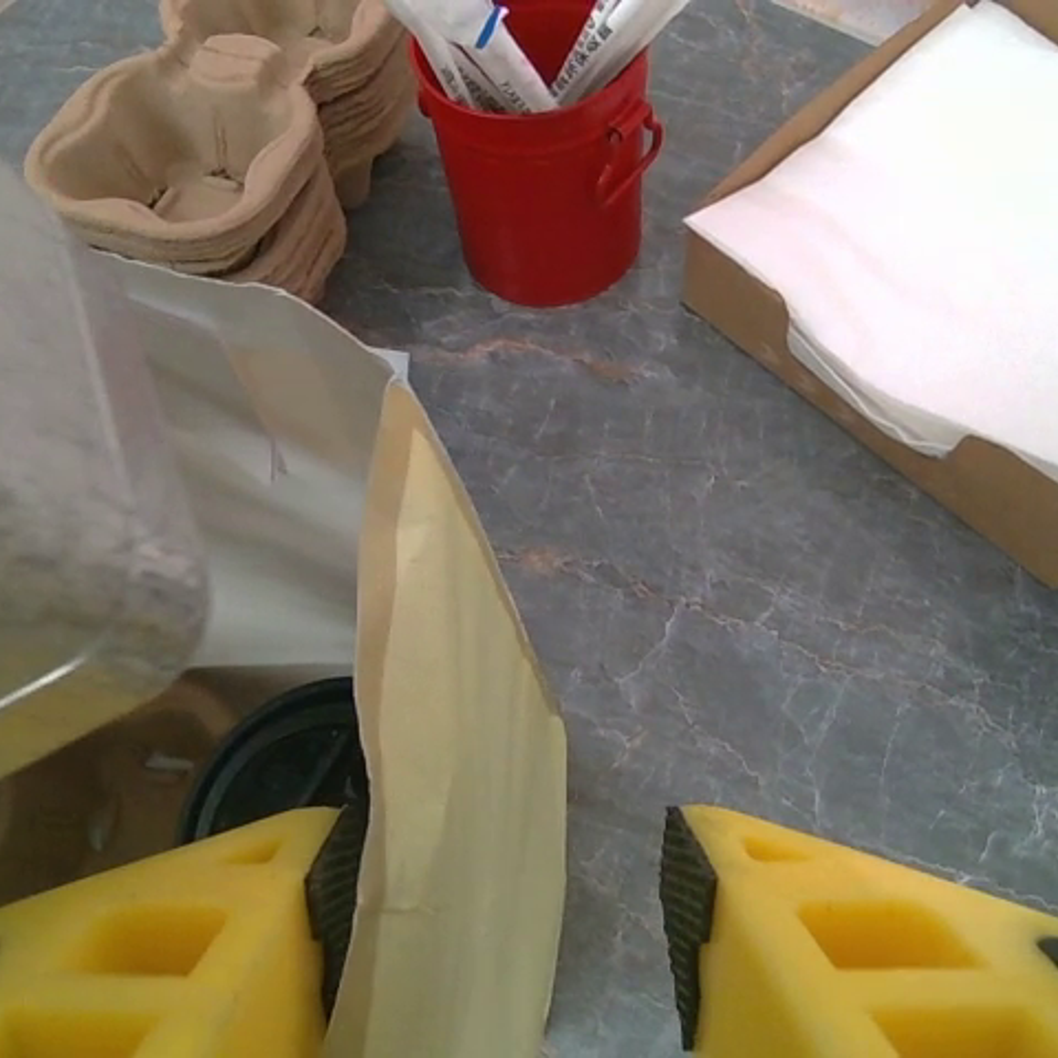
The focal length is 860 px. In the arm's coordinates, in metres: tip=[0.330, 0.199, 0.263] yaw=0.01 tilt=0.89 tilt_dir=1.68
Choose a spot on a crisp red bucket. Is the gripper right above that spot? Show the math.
Crisp red bucket: at (545, 186)
Spot straight below the gripper: (595, 898)
Offset right in the picture ≈ -0.005 m
Offset up in the picture ≈ 0.264 m
Picture right, in the arm's axes = (cos(yaw), sin(yaw)) = (cos(0.01), sin(0.01)) = (1.000, 0.010)
Picture up, in the arm's axes = (-sin(yaw), cos(yaw)) = (-0.010, 1.000)
Move = offset right × picture right + offset up × picture up = -0.005 × (1.000, 0.010) + 0.264 × (-0.010, 1.000) = (-0.008, 0.264) m
New position = tip + move = (0.330, 0.199) + (-0.008, 0.264) = (0.322, 0.463) m
Length of the move = √((-0.008)² + 0.264²) = 0.264 m
Lined up (within 0.02 m)? 0.264 ≥ 0.02, so no
